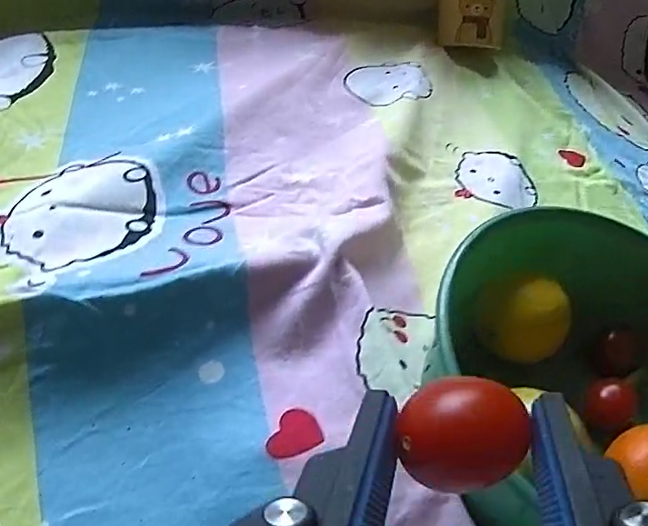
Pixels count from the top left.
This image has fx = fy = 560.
**Tell me the distance between the camera and point (119, 193). Measure in centimeters.**
The depth is 31.5 centimetres.

**Range to point (91, 390), in centimeters?**
That's 24.6 centimetres.

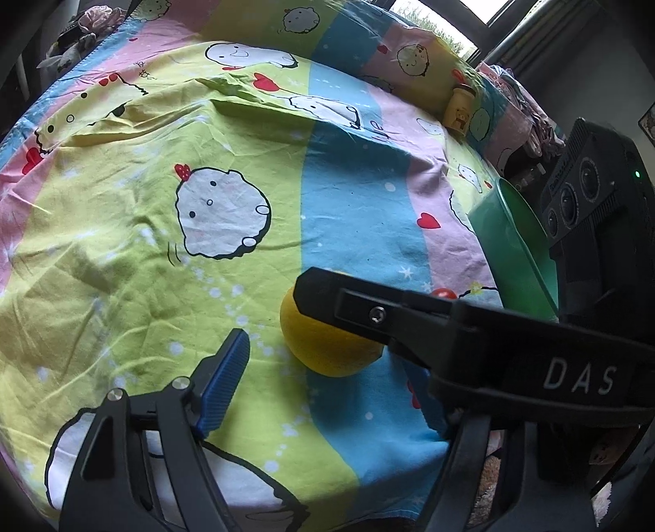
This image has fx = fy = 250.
**Tell me the distance between the camera and point (409, 234). Measure in centimeters.**
The depth is 21.8 centimetres.

**Range to point (125, 221), in centimeters?**
That's 10.4 centimetres.

